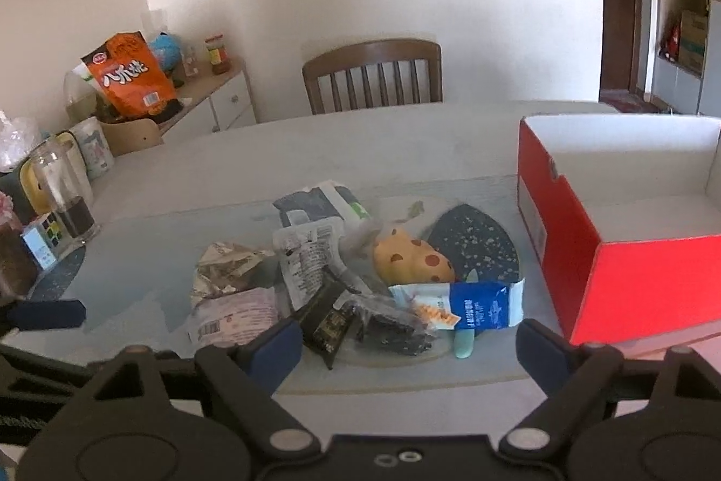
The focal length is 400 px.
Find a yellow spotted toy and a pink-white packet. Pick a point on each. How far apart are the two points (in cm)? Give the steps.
Yellow spotted toy: pixel (412, 263), depth ≈ 32.6 cm
Pink-white packet: pixel (234, 315), depth ≈ 30.0 cm
Offset in the image plane ≈ 15.1 cm
Depth offset = 32.6 − 30.0 = 2.6 cm
Distance = √(offset in the image plane² + depth offset²) = √(15.1² + 2.6²) = 15.3 cm
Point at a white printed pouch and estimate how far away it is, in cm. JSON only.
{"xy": [307, 258], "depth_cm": 35.0}
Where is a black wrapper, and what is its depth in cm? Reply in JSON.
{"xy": [333, 319], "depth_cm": 30.3}
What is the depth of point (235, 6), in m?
1.133
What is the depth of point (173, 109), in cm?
84.2
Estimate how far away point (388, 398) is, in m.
0.275
